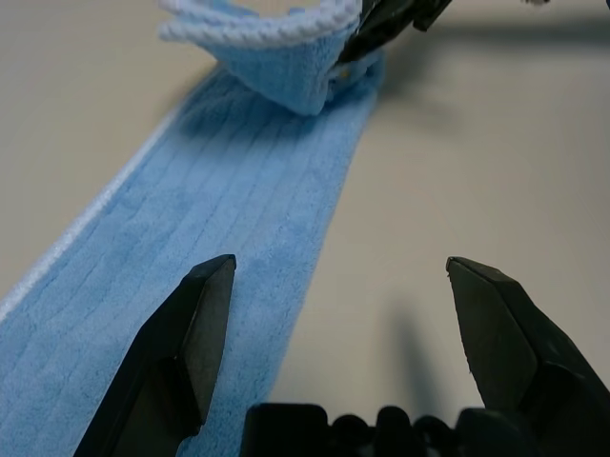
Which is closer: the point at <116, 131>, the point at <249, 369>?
The point at <249, 369>.
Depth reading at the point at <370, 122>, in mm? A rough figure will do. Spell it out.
Two hundred forty-three millimetres.
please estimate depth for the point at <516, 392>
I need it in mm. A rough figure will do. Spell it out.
Eighty millimetres.
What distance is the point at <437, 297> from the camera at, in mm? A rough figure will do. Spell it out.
One hundred sixty-seven millimetres.
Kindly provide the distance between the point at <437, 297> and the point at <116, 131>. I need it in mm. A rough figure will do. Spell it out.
Two hundred twenty-one millimetres.
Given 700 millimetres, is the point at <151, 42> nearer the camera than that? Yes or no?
Yes.
